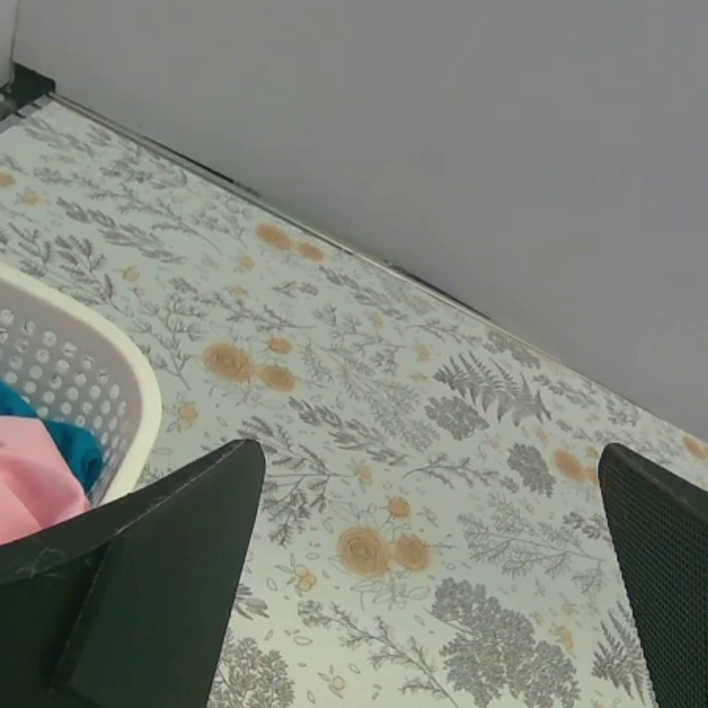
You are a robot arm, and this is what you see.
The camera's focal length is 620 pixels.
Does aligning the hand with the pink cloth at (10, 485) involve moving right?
No
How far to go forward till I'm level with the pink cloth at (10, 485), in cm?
5.3 centimetres
